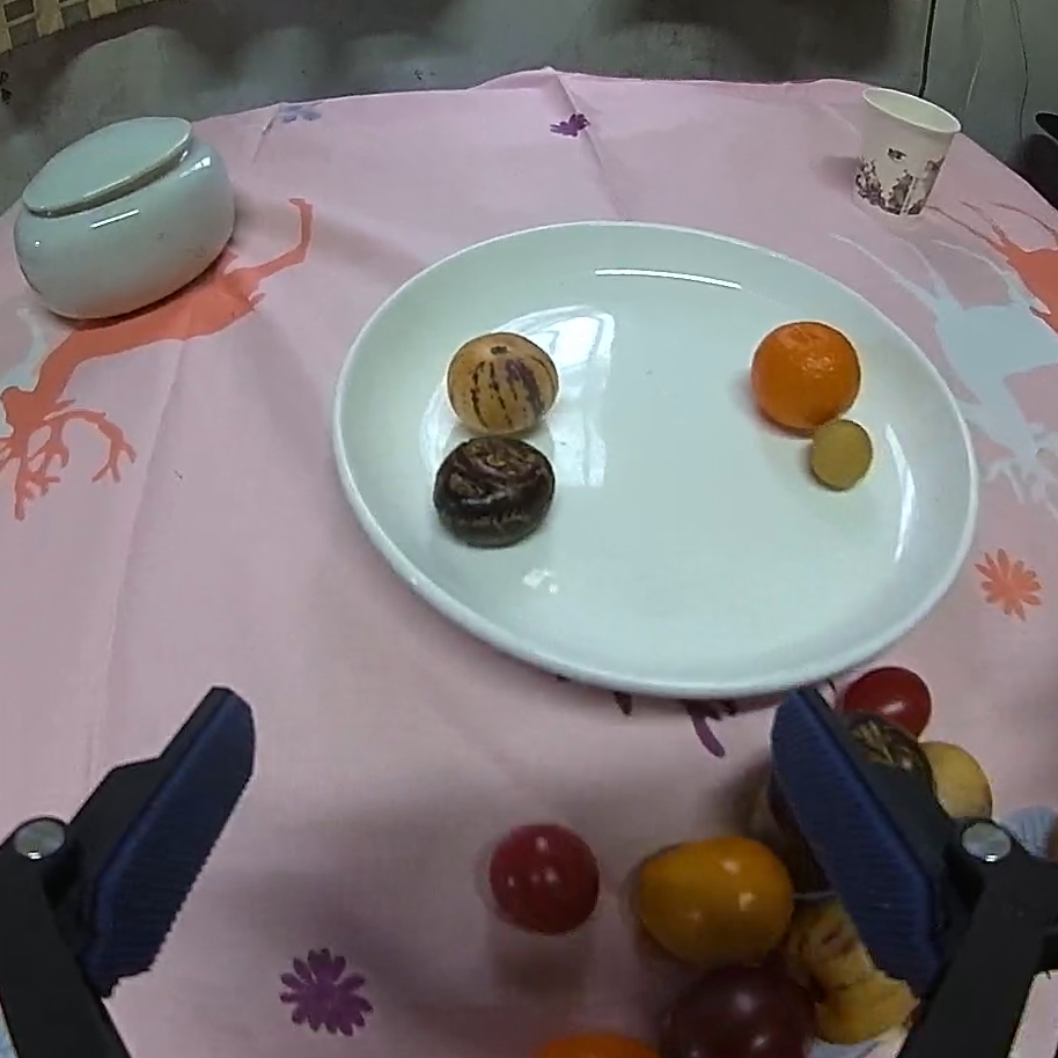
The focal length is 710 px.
Assuming the axes x right, y up, z backward, what is the location of the white lidded jar in centimetres relative to the camera?
=> [-20.4, 14.6, -31.6]
Measured from the camera, what are the coordinates of the paper cup along x right, y up, z backward? Please use centimetres.
=> [25.9, 22.6, -37.4]
